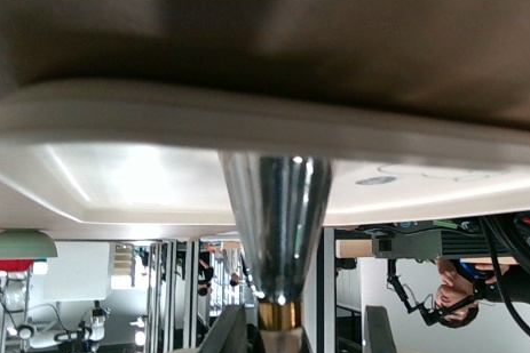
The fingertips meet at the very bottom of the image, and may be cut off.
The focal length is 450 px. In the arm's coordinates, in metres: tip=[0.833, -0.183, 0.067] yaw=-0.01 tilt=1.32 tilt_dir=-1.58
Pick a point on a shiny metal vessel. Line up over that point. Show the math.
Shiny metal vessel: at (275, 209)
Where the gripper would land: (299, 165)
Error right in the picture ~ -0.004 m
Error up in the picture ~ 0.047 m, ignoring height (the point only appears below the landing spot because of the viewpoint)
Picture right, in the arm's axes = (cos(yaw), sin(yaw)) = (cos(-0.01), sin(-0.01)) = (1.000, -0.010)
Picture up, in the arm's axes = (-sin(yaw), cos(yaw)) = (0.010, 1.000)
Move = error right * picture right + error up * picture up = -0.004 * (1.000, -0.010) + 0.047 * (0.010, 1.000) = (-0.004, 0.047) m
Goal = tip + move = (0.833, -0.183) + (-0.004, 0.047) = (0.829, -0.136) m
Length of the move = sqrt((-0.004)**2 + 0.047**2) = 0.047 m
Lined up before the move (within 0.02 m)? 0.047 >= 0.02, so no
